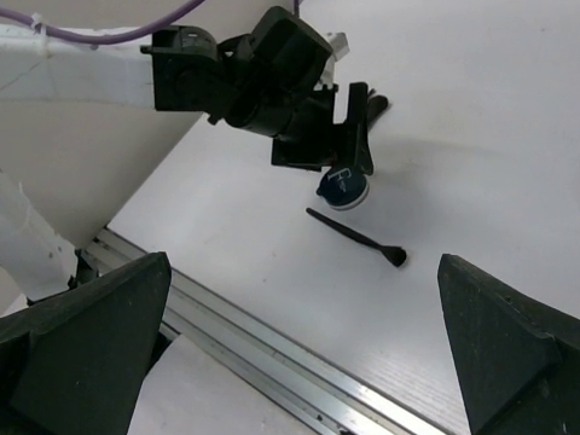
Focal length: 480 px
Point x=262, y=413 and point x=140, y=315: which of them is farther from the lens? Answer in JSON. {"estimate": "point x=262, y=413"}
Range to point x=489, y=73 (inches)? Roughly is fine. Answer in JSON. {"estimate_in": 26}
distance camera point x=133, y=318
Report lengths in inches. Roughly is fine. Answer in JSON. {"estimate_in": 5}
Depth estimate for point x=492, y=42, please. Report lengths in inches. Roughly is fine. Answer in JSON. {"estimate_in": 27}
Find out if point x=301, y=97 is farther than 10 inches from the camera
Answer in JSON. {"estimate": true}
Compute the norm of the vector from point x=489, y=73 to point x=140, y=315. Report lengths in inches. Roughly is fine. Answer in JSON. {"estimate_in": 26}
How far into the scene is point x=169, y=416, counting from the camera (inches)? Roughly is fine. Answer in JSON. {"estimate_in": 22}
